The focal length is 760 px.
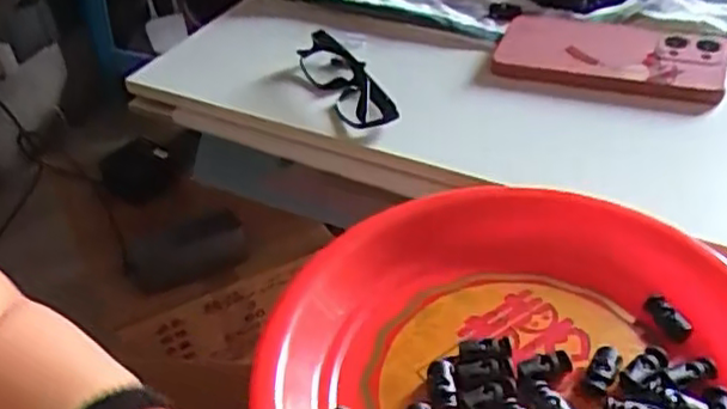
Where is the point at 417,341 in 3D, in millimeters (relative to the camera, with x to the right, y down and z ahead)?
(29, 74, 411)

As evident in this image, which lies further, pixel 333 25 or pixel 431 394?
pixel 333 25

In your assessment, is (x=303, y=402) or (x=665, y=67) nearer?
(x=303, y=402)

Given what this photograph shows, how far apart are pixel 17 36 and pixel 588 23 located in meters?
1.29

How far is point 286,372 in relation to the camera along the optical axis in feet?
1.29

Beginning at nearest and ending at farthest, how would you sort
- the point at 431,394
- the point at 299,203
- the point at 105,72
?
1. the point at 431,394
2. the point at 299,203
3. the point at 105,72

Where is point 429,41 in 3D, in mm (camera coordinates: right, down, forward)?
(56, -137, 640)

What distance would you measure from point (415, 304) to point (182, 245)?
0.59 metres

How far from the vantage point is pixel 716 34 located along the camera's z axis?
58.9 centimetres

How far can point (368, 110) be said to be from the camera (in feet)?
1.76

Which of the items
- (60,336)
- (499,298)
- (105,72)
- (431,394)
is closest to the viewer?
(60,336)

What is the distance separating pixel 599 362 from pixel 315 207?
342 millimetres

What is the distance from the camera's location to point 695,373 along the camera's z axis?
38.1 cm

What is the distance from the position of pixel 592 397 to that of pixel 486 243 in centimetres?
11.1

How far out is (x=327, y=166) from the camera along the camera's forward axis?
552 millimetres

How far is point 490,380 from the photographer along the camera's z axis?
14.92 inches

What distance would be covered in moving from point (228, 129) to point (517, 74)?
0.739ft

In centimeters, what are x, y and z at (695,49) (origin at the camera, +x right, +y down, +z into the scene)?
(25.2, -11.8, 58.1)

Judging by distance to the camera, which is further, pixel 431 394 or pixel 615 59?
pixel 615 59

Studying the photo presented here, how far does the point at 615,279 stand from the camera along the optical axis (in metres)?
0.42

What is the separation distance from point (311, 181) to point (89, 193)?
42.6cm

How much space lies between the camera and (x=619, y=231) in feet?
1.43

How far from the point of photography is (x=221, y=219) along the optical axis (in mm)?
942
